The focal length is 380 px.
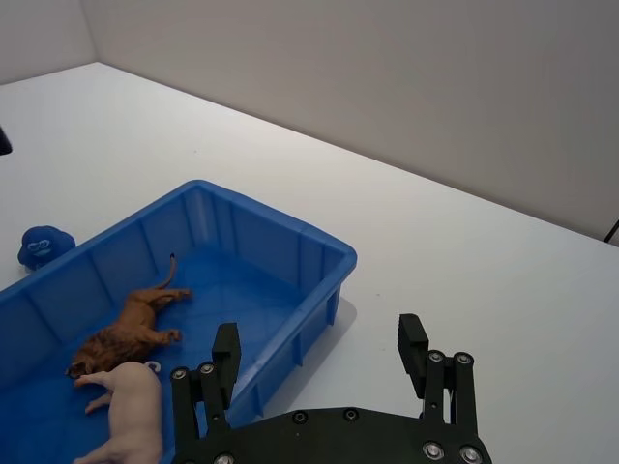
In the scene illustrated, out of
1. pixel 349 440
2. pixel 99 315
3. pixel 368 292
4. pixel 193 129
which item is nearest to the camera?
pixel 349 440

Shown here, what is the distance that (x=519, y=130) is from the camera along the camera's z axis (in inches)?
16.69

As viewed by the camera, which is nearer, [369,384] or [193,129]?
[369,384]

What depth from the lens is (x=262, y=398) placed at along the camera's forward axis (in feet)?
0.84

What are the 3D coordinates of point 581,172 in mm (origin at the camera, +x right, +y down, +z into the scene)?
(298, -65, 410)

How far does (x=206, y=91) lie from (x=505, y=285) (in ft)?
1.90

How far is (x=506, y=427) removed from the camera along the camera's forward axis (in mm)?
264

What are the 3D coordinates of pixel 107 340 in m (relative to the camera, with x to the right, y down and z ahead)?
(-0.141, 0.077, 0.267)

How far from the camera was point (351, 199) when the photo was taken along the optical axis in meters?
0.47

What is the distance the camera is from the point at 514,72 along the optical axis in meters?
0.40

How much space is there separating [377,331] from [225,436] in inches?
9.09

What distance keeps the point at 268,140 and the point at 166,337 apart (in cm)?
37.2

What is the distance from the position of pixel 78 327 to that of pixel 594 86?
51.0 centimetres

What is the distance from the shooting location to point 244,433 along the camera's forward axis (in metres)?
0.11

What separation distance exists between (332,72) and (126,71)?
0.50m

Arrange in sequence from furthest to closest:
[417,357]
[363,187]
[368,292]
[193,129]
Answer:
[193,129] → [363,187] → [368,292] → [417,357]

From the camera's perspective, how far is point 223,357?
0.509 feet

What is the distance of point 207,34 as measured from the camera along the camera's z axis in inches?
24.10

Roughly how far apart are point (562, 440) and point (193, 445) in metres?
0.27

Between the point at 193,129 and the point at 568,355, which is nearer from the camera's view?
the point at 568,355

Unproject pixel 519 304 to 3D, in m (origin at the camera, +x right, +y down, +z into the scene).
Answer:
(0.196, 0.067, 0.349)

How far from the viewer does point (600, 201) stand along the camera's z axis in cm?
41.4

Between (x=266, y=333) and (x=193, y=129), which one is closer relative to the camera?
(x=266, y=333)
